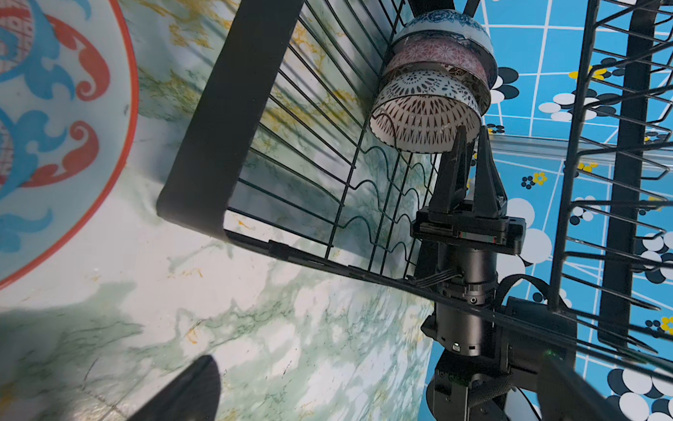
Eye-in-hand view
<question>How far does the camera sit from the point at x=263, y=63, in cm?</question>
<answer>Approx. 16.2 centimetres</answer>
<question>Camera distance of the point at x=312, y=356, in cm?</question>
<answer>Approx. 35.6 centimetres</answer>
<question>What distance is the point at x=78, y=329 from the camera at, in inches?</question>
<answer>Approx. 7.0 inches</answer>
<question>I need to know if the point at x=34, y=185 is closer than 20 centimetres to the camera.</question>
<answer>Yes</answer>
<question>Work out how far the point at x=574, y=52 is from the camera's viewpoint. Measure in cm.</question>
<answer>Approx. 45.9 centimetres</answer>
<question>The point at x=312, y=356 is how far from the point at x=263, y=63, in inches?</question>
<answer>Approx. 11.2 inches</answer>
